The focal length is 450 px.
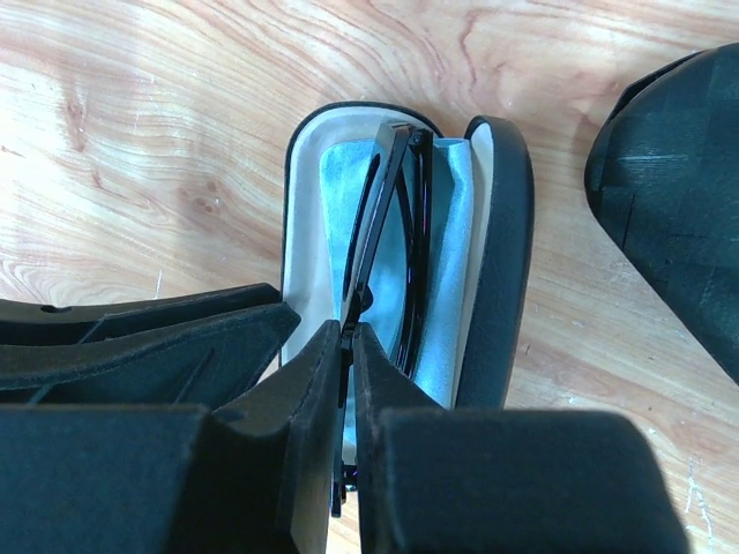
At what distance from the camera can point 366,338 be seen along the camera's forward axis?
0.12 metres

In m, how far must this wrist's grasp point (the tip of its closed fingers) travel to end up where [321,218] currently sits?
0.05

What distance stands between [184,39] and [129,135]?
5.9 cm

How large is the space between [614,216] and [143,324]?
0.514ft

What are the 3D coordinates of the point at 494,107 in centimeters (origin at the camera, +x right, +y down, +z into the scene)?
(4.5, -5.8, 15.7)

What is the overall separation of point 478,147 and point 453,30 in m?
0.06

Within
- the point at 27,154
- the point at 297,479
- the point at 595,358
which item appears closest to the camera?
the point at 297,479

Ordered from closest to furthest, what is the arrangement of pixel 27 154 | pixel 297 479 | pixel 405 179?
pixel 297 479 → pixel 405 179 → pixel 27 154

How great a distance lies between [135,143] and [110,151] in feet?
0.07

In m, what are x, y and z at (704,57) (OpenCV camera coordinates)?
(0.085, -0.054, 0.111)

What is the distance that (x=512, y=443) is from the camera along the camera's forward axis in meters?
0.03

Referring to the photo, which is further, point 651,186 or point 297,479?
point 651,186

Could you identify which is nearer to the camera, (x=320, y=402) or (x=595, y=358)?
(x=320, y=402)

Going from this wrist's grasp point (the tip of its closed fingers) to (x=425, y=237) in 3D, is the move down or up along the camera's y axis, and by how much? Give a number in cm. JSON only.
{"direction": "up", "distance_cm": 3.2}

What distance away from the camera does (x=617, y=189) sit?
0.12 metres

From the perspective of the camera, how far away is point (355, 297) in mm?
154

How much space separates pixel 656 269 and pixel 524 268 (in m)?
0.05

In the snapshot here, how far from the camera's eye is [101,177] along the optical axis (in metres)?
0.24

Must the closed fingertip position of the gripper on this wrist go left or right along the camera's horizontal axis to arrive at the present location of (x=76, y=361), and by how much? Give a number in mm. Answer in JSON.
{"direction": "left", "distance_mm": 77}

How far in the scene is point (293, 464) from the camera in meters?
0.07

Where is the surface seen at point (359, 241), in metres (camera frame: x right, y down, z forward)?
(-0.002, -0.011, 0.159)

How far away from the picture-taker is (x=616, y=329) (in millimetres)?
163

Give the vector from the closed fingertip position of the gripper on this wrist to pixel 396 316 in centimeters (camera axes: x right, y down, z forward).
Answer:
(1.8, -0.4, 1.6)

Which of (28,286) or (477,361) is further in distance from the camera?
(28,286)

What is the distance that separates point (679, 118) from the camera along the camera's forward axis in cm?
11.2

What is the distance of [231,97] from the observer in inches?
7.72
